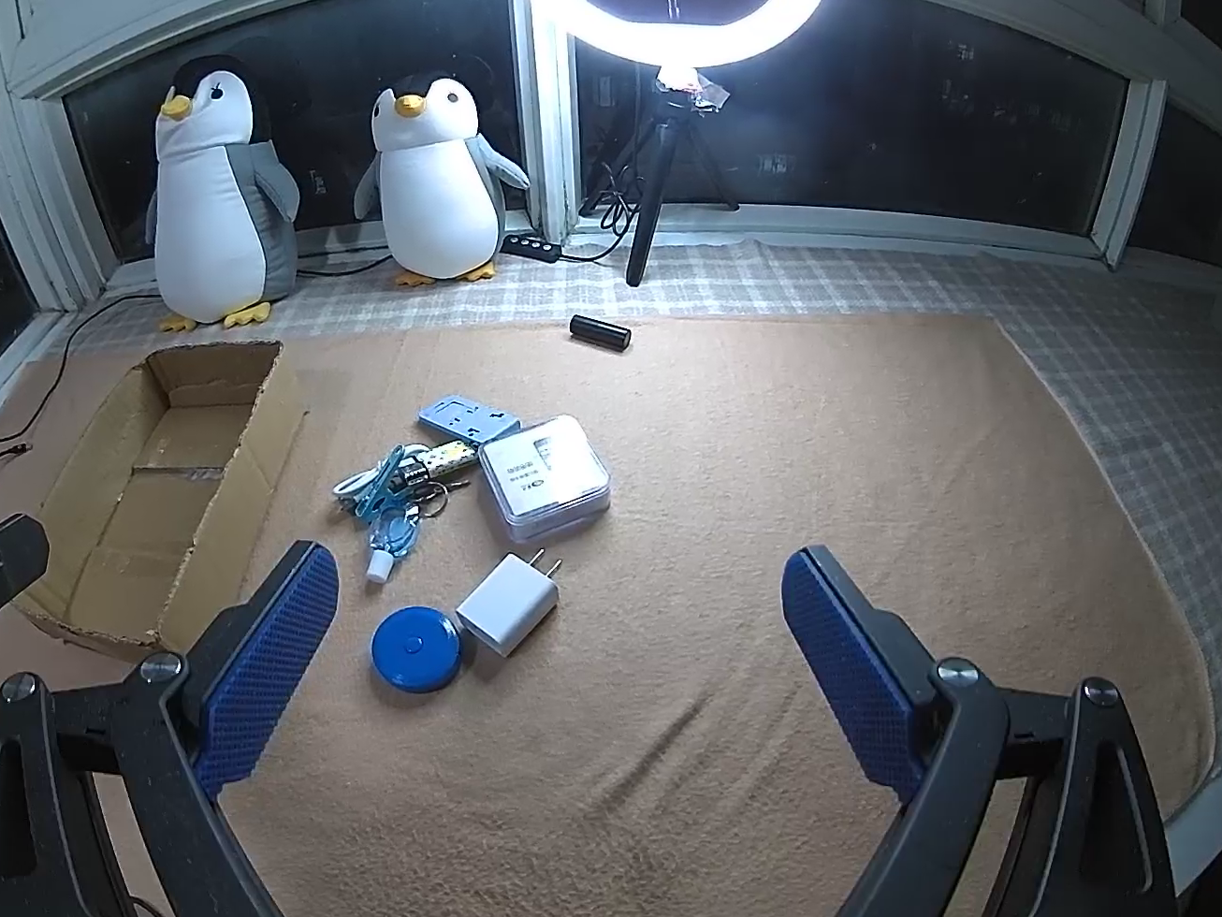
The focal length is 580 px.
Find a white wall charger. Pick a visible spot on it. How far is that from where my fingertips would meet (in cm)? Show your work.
Where the fingertips would meet: at (562, 546), depth ≈ 12.9 cm
White wall charger: at (507, 604), depth ≈ 29.1 cm
Ahead = object depth - fingertip depth = 29.1 - 12.9 = 16.2 cm
Right of the fingertips ≈ -2.8 cm
Down from the fingertips ≈ 7.9 cm
Total distance = √(ahead² + right² + down²) = √(16.2² + (-2.8)² + 7.9²) = 18.2 cm
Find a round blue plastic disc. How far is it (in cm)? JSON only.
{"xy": [412, 651], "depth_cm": 28.1}
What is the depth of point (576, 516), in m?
0.352
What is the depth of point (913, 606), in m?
0.284
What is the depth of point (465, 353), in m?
0.493
